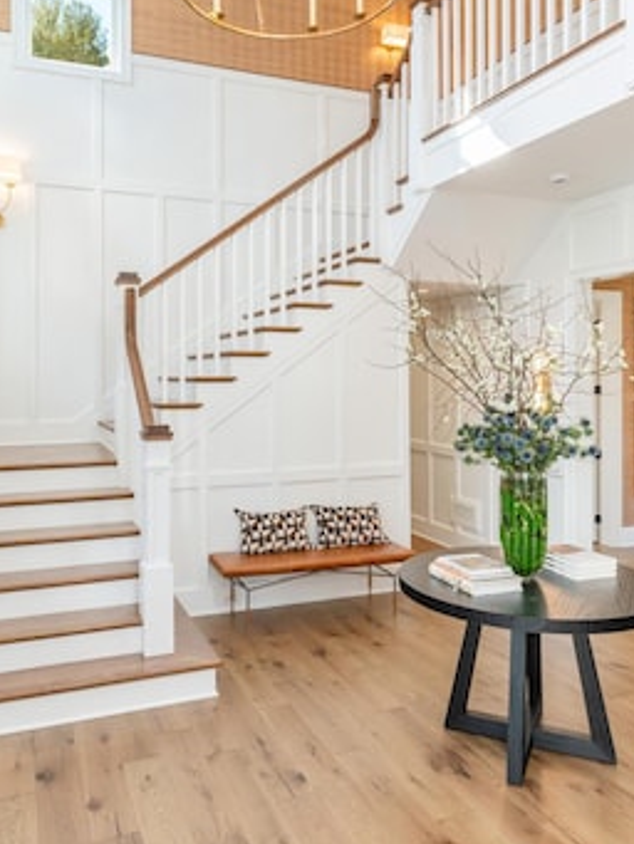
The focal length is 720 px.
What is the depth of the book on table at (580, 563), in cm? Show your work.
Endpoints: (543, 565), (617, 565)
Physical size ≈ 33.3 cm
Size in the image = 617 − 543 = 74 px
Distance = focal length × physical size ÷ size in the image = 720 × 33.3 ÷ 74 = 324.0 cm
